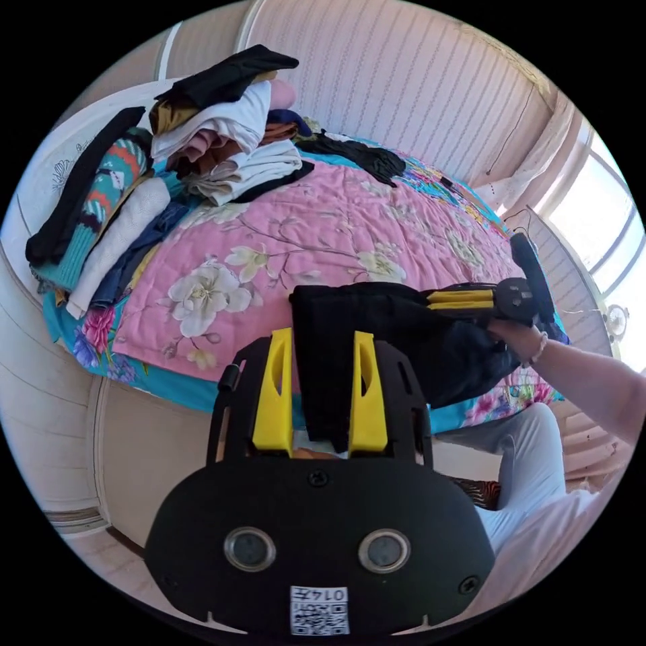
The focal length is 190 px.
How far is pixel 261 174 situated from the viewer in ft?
1.481

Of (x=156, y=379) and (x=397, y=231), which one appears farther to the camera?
(x=397, y=231)

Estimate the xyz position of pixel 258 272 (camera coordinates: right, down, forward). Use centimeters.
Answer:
(-12.6, -11.0, 34.1)

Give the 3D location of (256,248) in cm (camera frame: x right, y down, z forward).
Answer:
(-14.5, -17.2, 36.4)

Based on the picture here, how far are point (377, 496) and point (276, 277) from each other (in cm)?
35.6

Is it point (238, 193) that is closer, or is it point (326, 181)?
point (238, 193)

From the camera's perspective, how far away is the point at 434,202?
75.9 centimetres

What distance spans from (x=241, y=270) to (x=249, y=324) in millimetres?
116

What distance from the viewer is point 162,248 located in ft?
1.069

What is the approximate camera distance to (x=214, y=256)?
33.5 centimetres

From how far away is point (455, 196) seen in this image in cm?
104.0

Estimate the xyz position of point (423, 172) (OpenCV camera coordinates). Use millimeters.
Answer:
(826, -1319, 1130)

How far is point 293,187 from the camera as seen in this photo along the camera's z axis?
1.734 feet

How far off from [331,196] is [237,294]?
47.8cm

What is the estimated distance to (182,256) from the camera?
1.060 feet

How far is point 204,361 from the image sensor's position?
276 mm

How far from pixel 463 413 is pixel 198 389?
0.596m

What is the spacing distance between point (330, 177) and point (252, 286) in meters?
0.640

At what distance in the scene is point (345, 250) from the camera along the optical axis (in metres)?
0.417

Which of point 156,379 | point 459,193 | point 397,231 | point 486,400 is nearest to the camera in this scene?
point 156,379

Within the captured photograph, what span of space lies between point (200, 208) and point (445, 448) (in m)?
1.659

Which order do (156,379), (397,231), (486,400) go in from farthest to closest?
1. (397,231)
2. (486,400)
3. (156,379)
